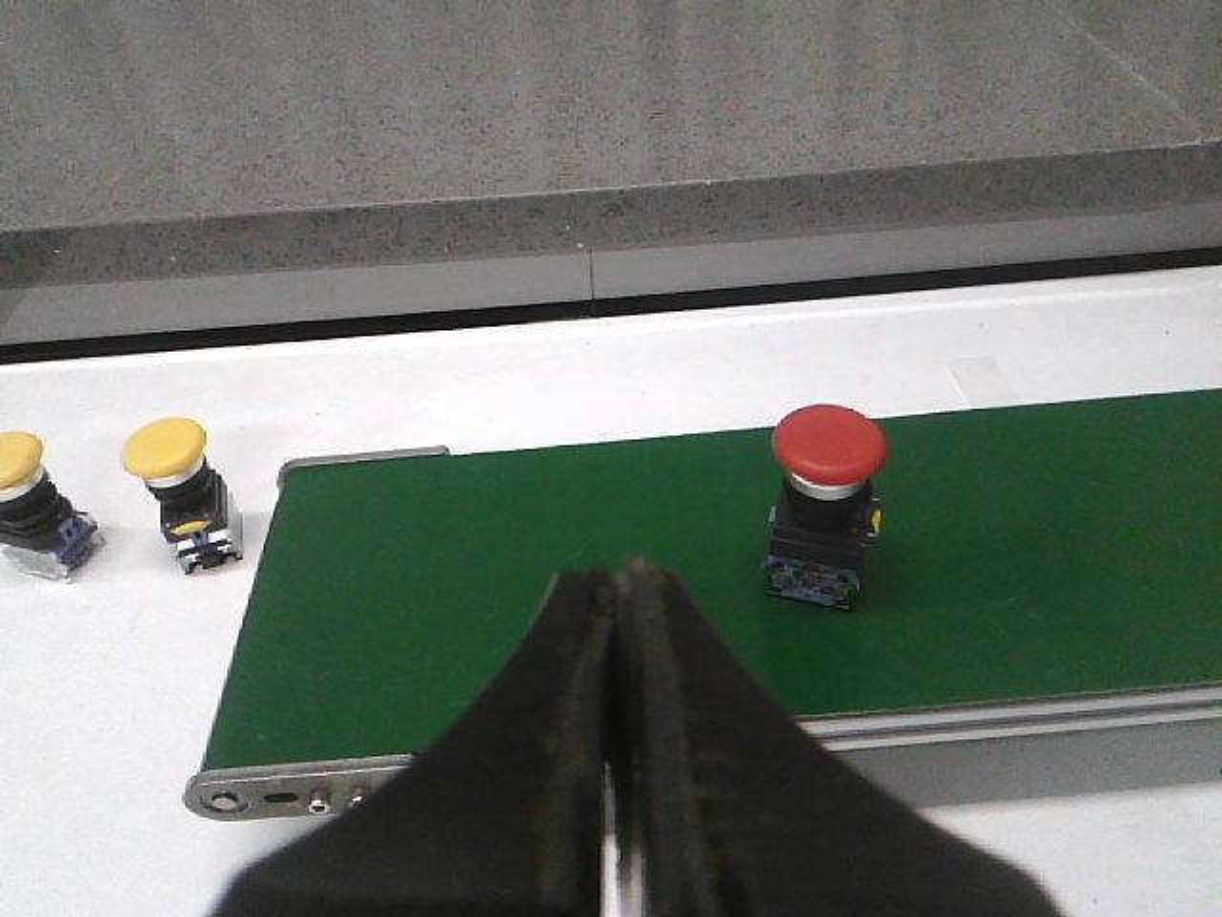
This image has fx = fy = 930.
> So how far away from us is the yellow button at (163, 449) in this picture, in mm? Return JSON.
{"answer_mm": 437}
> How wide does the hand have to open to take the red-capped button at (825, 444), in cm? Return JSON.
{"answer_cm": 3.7}
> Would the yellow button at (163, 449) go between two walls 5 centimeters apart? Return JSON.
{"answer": true}
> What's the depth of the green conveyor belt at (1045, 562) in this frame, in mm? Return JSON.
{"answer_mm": 368}
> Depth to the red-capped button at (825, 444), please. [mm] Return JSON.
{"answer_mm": 327}
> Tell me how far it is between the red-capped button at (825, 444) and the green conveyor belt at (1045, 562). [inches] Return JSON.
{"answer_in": 4.4}
